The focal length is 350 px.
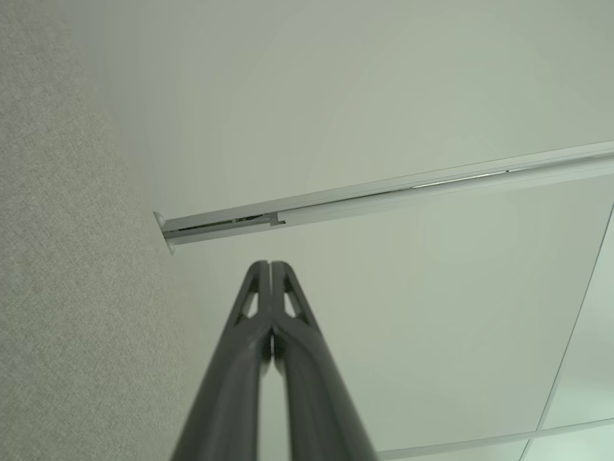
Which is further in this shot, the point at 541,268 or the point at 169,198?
the point at 541,268

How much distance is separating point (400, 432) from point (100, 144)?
4.548 ft

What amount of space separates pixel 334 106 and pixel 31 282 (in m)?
0.61

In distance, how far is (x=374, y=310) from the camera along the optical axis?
95.7cm

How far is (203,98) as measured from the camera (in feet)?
2.11

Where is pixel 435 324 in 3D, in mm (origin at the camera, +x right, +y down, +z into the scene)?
(372, 271, 1015)

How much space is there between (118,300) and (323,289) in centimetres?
66.4

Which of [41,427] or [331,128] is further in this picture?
[331,128]

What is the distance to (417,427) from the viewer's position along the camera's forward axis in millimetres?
1270

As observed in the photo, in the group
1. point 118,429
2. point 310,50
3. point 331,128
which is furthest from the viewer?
point 331,128

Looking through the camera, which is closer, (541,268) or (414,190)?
(414,190)

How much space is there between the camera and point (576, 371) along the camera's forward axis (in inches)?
47.88

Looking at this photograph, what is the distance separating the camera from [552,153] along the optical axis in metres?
0.80

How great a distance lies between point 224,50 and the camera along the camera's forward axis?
2.005ft

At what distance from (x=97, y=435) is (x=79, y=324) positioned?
2.98 inches

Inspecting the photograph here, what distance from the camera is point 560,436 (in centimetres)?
138.9

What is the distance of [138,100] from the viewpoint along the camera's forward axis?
628 mm

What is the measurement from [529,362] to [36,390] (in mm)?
1372

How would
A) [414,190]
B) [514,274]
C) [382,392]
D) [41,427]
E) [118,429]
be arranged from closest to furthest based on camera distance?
[41,427] < [118,429] < [414,190] < [514,274] < [382,392]

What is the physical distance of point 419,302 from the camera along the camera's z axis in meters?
0.97

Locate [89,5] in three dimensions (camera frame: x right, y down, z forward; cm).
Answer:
(-35.5, -37.2, 54.5)

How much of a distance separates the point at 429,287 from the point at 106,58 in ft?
2.92

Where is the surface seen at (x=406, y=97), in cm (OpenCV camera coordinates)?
(19.4, -25.8, 70.0)
